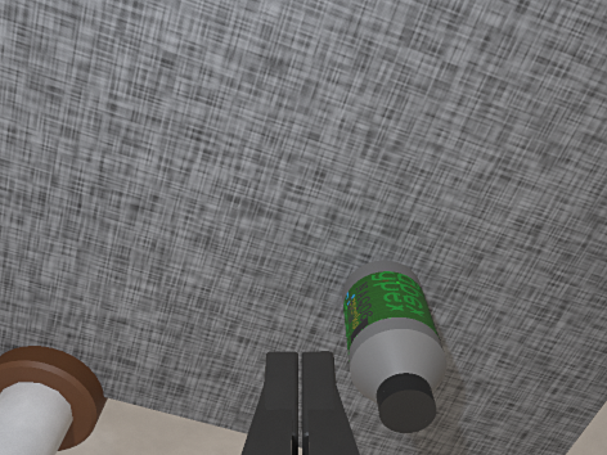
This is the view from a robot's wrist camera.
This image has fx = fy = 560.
Input: i need the depth for the bottle at (392, 345)
A. 30.9 centimeters
B. 19.7 centimeters
Output: A
Input: Guess how far the spot at pixel (583, 305) is from the lens.
A. 14.9 centimeters
B. 9.2 centimeters
C. 39.8 centimeters
D. 24.4 centimeters
Output: C
Input: Not the pixel distance, the real one: how far is the spot at pixel (418, 80) from the bottle at (392, 345)?
A. 8.1 centimeters
B. 4.2 centimeters
C. 15.4 centimeters
D. 29.4 centimeters
Output: C
Input: The spot at pixel (539, 249) is how far from the camera?
A. 19.4 centimeters
B. 9.9 centimeters
C. 5.0 centimeters
D. 37.9 centimeters
Output: D
Input: For the log: distance between the spot at pixel (241, 100) and the spot at pixel (556, 115)?
A. 38.7 centimeters
B. 27.1 centimeters
C. 19.0 centimeters
D. 55.3 centimeters
Output: C
Input: Estimate the distance from the camera to the spot at pixel (241, 100).
A. 67.4 centimeters
B. 33.7 centimeters
Output: B
Input: how far behind the spot at pixel (418, 80), depth-wise, is the spot at pixel (262, 300)?
A. 6.7 centimeters
B. 3.6 centimeters
C. 1.9 centimeters
D. 1.0 centimeters
Output: A
Input: camera distance: the spot at pixel (125, 336) less than the spot at pixel (556, 115)?
A. No
B. Yes
Output: A
